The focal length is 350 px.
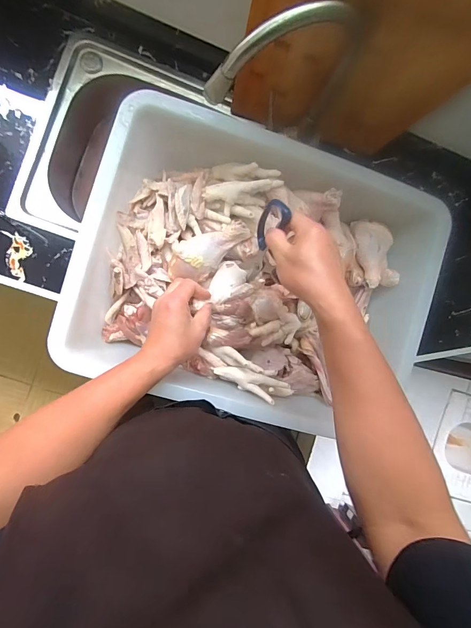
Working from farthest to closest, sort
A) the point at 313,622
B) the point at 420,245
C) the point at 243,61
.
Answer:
1. the point at 420,245
2. the point at 243,61
3. the point at 313,622

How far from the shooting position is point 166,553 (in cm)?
20.7

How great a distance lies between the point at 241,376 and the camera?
0.509 meters

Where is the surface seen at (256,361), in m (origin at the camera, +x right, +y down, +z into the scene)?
(0.033, 0.074, 0.548)

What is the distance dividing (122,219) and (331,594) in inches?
18.70

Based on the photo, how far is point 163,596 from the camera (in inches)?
7.08

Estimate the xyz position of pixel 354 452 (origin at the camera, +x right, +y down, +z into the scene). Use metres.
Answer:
(0.113, 0.131, 0.335)

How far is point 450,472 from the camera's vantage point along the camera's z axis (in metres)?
1.317

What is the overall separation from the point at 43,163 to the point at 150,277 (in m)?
0.270

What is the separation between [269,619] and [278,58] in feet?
1.827

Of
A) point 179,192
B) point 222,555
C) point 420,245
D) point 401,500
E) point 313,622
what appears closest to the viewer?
point 313,622

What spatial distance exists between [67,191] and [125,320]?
251mm

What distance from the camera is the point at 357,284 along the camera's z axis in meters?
0.592

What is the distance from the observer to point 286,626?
0.173m

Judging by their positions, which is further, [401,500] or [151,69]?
[151,69]

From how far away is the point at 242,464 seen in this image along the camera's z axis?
0.306 meters

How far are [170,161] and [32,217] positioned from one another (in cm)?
24.1

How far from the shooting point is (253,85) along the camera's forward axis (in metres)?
0.508

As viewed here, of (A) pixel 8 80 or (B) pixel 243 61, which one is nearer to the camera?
(B) pixel 243 61

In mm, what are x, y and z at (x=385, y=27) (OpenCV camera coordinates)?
(153, -292, 358)

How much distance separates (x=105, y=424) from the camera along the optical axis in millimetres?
370

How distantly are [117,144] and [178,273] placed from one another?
0.179 m
